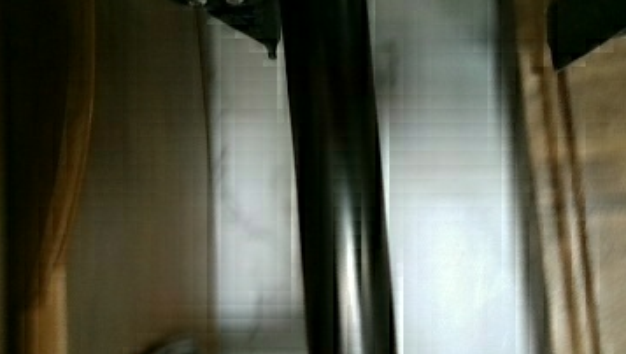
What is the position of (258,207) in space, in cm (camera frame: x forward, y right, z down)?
(20.9, -2.1, 1.2)

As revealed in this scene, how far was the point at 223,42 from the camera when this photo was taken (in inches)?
8.32

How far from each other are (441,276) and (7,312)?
14.9 centimetres

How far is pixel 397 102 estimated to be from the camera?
0.668ft

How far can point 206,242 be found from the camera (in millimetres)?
200

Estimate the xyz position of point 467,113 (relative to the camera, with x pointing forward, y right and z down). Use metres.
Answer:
(0.200, 0.057, -0.024)

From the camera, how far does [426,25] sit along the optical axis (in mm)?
202

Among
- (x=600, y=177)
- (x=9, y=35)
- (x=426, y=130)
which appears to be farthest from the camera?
(x=426, y=130)

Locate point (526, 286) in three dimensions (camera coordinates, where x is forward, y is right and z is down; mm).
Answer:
(195, 76, 39)

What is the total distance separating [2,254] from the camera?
3.41 inches

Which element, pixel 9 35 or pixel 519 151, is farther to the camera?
pixel 519 151

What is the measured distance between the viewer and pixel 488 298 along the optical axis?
0.649ft

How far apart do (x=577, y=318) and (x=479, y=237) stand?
40 millimetres

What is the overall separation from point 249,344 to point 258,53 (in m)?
0.112

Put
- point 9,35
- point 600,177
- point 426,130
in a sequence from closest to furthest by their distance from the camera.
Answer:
point 9,35
point 600,177
point 426,130

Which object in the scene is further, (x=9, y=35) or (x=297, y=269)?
(x=297, y=269)

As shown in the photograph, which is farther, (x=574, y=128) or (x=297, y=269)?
(x=297, y=269)

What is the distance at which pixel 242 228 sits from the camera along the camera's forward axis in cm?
20.9

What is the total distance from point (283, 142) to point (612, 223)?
11.8 cm

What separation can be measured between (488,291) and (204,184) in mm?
110

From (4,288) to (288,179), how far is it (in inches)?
5.10

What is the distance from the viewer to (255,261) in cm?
20.8

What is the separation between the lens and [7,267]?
88 mm
